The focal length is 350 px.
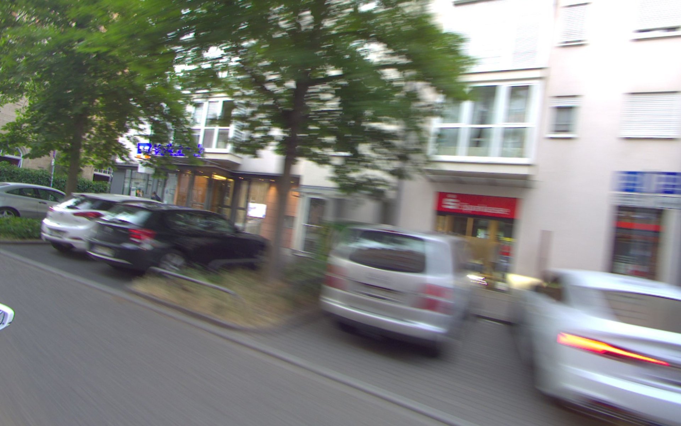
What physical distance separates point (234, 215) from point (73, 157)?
700 centimetres

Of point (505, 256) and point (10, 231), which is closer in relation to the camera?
point (10, 231)

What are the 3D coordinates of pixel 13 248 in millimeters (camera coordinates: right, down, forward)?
(-7690, 581, 8184)

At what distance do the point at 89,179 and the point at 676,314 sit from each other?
105 feet

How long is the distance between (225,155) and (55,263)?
30.8 ft

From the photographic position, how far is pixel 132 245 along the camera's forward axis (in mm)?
6240

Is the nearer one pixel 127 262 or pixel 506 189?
pixel 127 262

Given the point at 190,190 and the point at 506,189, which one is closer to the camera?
the point at 506,189

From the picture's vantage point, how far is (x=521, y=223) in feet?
35.8

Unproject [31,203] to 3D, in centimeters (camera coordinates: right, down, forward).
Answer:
(-1007, -60, 1136)

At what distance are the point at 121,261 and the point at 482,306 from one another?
7611mm

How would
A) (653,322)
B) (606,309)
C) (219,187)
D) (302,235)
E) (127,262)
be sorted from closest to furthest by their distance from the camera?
(653,322) → (606,309) → (127,262) → (302,235) → (219,187)

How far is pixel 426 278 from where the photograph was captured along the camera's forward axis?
4.26 m

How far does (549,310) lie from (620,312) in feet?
3.12

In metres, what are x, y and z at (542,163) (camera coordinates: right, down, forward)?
(6.17, -1.74, 10.77)

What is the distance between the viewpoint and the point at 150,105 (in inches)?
405

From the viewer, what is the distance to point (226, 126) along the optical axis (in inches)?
330

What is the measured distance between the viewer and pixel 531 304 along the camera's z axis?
5.24 meters

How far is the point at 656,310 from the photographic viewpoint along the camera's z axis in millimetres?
3330

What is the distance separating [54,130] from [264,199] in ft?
27.5

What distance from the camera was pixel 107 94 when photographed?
875 cm

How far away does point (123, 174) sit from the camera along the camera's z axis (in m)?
20.5

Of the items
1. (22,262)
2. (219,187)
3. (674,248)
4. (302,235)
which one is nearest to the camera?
(22,262)
